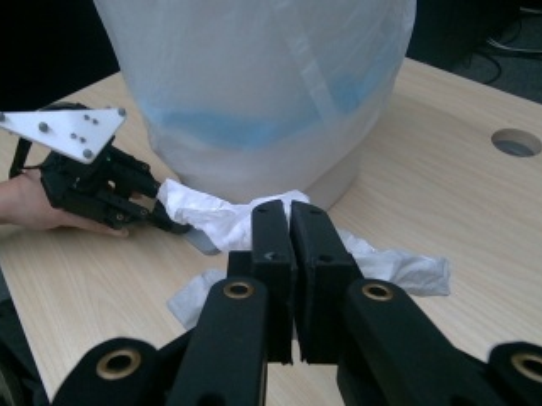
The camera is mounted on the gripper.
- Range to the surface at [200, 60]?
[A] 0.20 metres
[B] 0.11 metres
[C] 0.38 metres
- A
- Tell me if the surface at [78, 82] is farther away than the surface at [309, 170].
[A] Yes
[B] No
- A
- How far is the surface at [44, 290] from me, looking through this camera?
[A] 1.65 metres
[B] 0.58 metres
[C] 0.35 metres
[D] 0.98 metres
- C
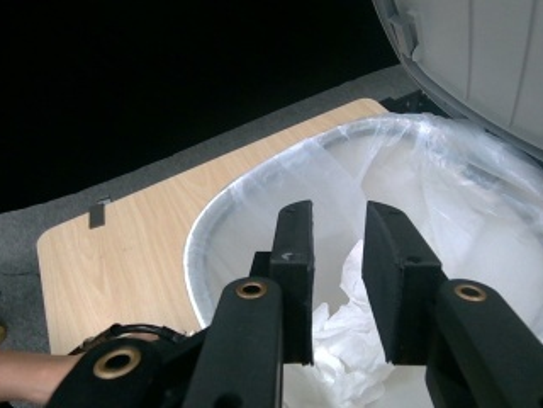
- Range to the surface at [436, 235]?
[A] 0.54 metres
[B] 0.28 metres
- B
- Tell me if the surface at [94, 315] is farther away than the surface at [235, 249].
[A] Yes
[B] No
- A
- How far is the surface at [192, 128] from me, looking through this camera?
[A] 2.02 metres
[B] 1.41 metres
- B
